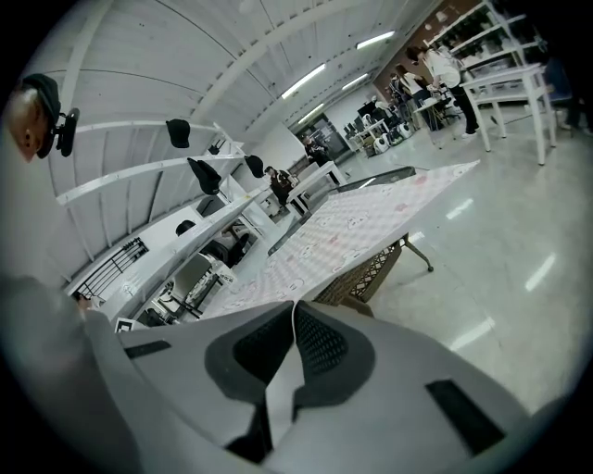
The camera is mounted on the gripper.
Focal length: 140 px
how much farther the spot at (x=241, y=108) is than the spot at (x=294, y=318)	1.461 m
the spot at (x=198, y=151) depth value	0.955 m
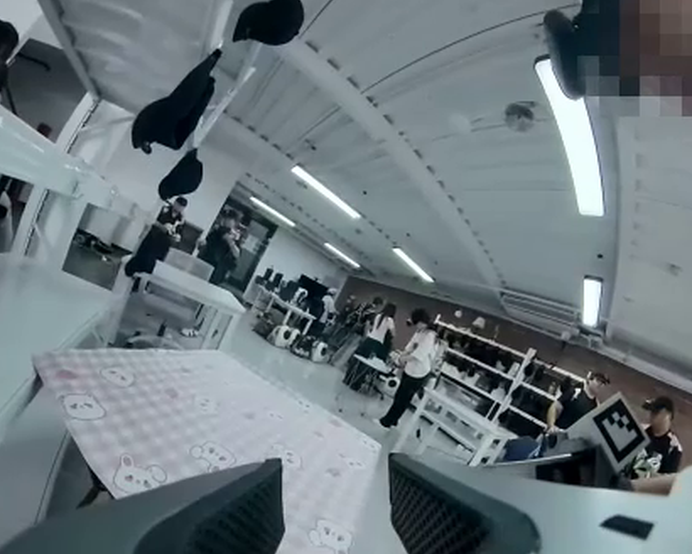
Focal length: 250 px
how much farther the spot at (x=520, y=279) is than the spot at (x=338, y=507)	3.210 m
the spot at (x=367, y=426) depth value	2.581 m
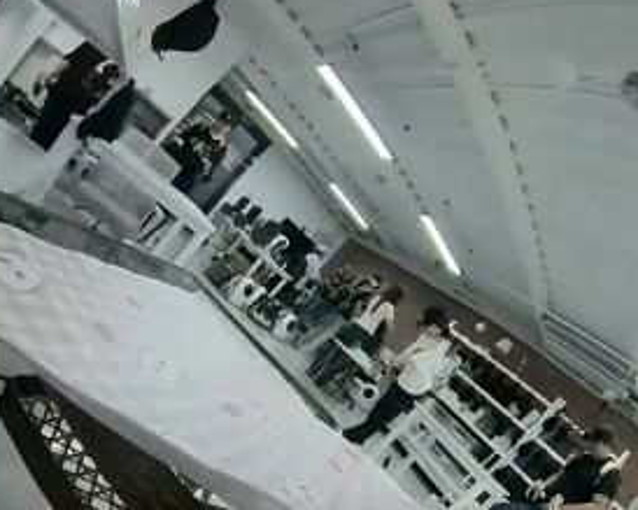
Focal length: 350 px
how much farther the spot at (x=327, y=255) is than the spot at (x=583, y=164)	2.404 m
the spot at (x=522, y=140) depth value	2.483 m
